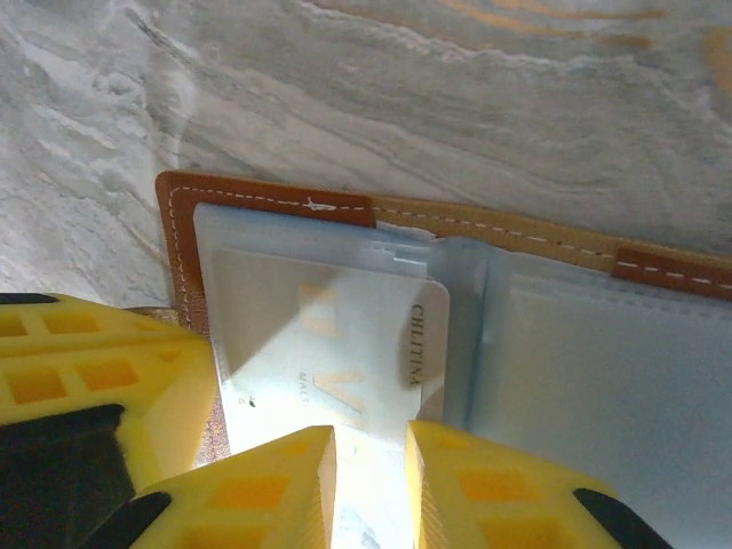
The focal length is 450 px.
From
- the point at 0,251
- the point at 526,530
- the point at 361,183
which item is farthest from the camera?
the point at 0,251

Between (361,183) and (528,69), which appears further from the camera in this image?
(361,183)

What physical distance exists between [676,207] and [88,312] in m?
0.122

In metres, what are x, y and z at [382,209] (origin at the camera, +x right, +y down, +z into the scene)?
(0.003, -0.013, 0.088)

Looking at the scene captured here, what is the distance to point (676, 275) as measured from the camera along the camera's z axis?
0.232 feet

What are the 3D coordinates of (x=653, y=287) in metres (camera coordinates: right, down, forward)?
(0.046, 0.002, 0.072)

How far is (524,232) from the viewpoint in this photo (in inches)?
3.10

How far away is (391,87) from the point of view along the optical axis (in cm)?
8.0

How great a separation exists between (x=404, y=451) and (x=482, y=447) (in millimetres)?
27

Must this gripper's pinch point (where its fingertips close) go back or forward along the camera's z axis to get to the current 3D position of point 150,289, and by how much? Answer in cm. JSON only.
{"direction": "forward", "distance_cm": 4.1}

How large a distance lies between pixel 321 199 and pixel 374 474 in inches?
2.58

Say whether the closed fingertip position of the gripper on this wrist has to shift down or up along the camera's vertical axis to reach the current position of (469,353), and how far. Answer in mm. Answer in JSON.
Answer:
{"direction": "up", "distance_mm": 20}

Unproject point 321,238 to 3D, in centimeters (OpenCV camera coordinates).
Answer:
(-0.9, -0.7, 9.0)

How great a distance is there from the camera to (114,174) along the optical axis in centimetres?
12.2

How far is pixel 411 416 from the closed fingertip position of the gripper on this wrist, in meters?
0.010

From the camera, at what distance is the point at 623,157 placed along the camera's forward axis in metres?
0.069

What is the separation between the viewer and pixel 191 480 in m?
0.068

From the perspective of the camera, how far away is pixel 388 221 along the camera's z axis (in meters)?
0.088

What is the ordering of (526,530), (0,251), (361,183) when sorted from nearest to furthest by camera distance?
(526,530) < (361,183) < (0,251)

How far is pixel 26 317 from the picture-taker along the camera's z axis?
0.096 m

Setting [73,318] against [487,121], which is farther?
[73,318]

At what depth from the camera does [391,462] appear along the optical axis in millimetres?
103

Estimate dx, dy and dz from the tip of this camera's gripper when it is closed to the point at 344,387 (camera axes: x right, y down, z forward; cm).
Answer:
(-0.6, -1.1, 0.6)

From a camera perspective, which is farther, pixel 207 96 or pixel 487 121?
pixel 207 96

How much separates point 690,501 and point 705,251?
0.046 m

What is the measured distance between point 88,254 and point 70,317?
4.7 centimetres

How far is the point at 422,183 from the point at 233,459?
0.195 ft
